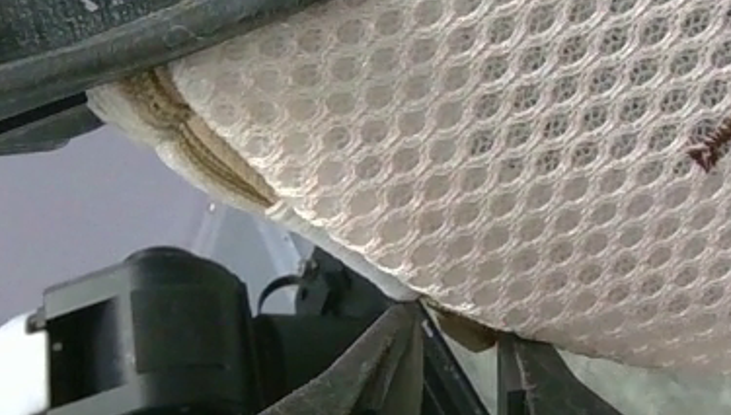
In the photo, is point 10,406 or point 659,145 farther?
point 10,406

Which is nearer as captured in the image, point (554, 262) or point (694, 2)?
point (694, 2)

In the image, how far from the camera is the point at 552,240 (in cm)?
11.5

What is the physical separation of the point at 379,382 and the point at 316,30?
4.5 cm

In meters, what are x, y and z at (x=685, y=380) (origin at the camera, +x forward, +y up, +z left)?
(0.265, -0.057, -0.105)

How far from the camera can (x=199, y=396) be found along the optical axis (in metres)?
0.33

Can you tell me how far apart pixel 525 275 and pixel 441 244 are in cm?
1.3

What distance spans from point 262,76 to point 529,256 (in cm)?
4.4

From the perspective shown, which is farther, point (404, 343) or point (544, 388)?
point (404, 343)

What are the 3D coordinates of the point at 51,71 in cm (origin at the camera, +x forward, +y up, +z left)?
(10.9, 1.6, 3.7)

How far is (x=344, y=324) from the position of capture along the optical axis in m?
0.40

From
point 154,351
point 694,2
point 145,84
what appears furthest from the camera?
point 154,351

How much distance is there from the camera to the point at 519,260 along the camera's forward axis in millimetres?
118

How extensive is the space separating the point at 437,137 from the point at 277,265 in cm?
46.0

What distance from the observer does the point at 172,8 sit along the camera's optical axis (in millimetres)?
105

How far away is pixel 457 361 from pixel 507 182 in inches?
11.07

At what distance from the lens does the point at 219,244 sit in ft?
2.17

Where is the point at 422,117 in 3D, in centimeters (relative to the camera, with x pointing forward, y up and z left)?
(10.9, 1.1, -0.8)

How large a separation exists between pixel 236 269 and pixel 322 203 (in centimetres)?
51.4

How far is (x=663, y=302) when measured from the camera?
0.386 feet

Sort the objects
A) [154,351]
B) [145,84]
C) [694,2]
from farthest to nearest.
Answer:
[154,351]
[145,84]
[694,2]

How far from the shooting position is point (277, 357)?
37.8 cm

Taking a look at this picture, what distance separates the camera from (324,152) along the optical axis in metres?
0.12
